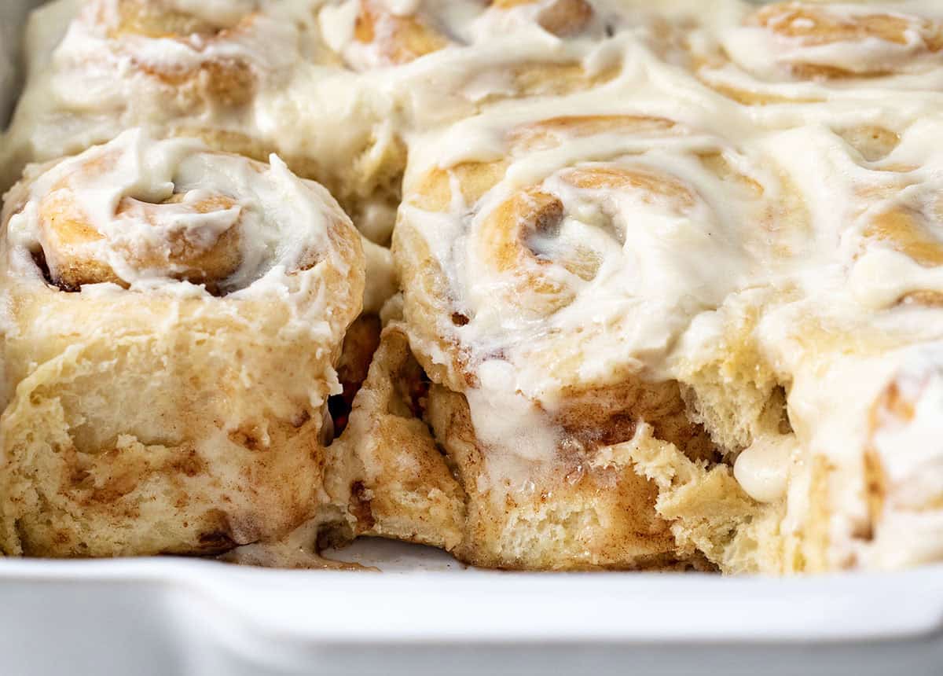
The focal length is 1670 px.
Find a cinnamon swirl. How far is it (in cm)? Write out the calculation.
Position in the image: (571, 321)
Endpoints: (522, 567), (613, 118)
Size in pixels = √((613 − 522)² + (567 − 118)²) = 458 px
Actual size ≈ 8.8 cm
Distance from the camera = focal length × actual size / size in pixels = 1670 × 8.8 / 458 = 32.1 cm
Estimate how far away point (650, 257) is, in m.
0.316
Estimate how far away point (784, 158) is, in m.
0.345
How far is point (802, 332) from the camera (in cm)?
30.0
